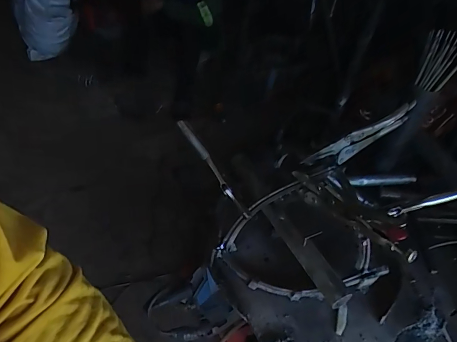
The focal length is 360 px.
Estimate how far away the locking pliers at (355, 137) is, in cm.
55.8
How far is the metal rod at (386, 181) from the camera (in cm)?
69.7
